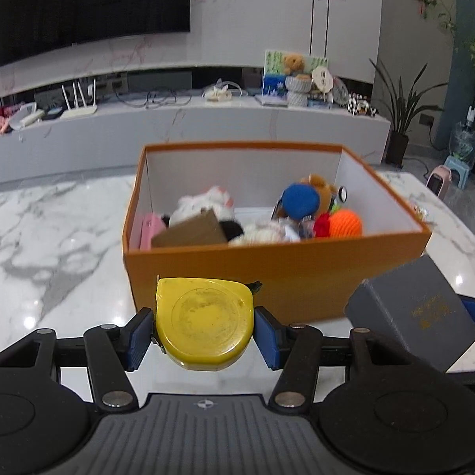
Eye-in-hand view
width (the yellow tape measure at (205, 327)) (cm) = 4.3
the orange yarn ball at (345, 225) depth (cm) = 26.3
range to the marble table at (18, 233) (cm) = 41.8
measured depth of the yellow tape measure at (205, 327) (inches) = 4.7
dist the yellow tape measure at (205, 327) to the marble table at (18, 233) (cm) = 42.3
